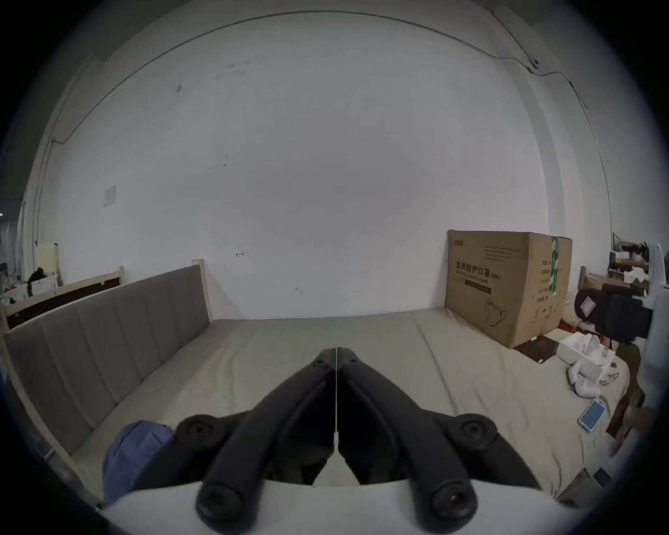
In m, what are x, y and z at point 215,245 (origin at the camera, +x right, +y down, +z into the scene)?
(-0.705, -0.134, 1.028)

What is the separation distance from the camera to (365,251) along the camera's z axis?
1.087m

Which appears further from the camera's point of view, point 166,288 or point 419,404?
point 166,288

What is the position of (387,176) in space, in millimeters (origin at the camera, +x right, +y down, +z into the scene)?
(300, -526, 1024)

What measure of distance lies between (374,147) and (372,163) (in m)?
0.104

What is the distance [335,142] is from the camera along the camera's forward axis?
97.6 cm

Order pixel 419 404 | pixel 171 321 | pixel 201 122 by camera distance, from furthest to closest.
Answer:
1. pixel 201 122
2. pixel 171 321
3. pixel 419 404

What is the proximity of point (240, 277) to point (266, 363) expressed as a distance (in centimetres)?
58.0

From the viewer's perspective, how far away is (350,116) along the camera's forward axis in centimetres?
94.8

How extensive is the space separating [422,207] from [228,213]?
3.709ft

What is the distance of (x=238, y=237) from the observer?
1.032 m

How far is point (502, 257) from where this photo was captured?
26.40 inches

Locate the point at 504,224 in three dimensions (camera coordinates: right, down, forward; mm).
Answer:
(1243, -325, 1082)

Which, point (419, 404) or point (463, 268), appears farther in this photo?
point (463, 268)

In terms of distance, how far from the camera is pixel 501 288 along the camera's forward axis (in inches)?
26.73

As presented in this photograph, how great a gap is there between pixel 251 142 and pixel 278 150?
7.22 inches

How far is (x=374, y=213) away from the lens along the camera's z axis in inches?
41.62

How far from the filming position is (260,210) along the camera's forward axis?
101.6 cm

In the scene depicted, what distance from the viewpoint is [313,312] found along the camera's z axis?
1121mm

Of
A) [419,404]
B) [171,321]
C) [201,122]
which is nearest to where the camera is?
[419,404]

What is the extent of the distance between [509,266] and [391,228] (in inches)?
25.68

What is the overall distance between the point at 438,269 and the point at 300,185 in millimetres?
962

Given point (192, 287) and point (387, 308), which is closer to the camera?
point (192, 287)
